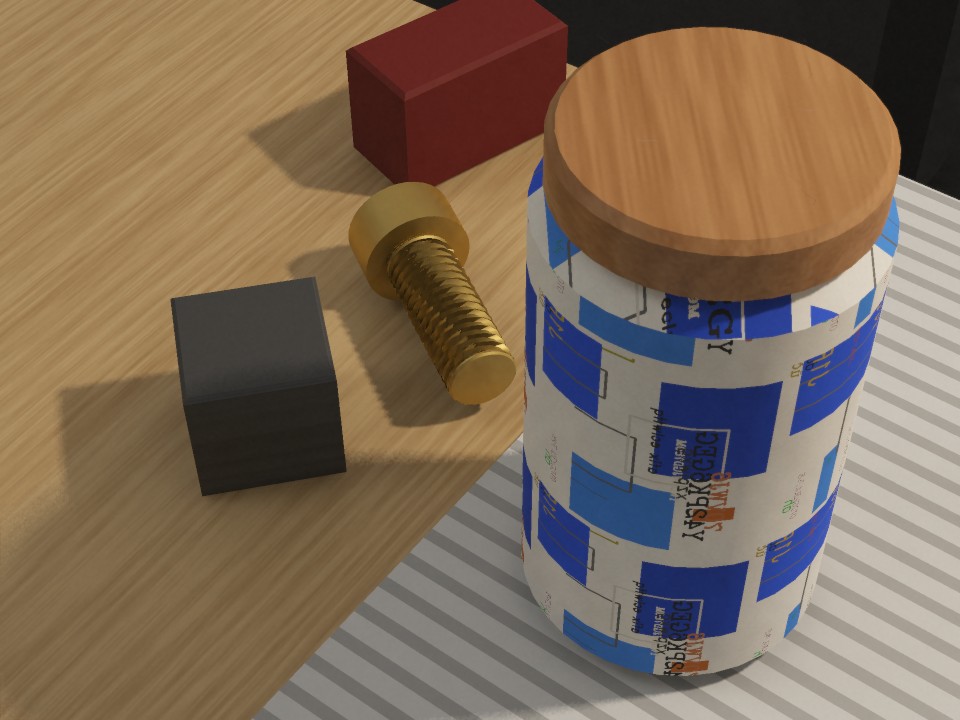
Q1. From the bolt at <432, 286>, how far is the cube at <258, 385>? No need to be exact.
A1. 64 millimeters

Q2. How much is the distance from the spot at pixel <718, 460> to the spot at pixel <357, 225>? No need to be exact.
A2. 172 millimeters

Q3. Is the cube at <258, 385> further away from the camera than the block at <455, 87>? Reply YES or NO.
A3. NO

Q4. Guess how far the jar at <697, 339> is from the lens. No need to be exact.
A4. 297 millimeters

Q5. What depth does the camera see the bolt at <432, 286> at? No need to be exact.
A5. 443 millimeters

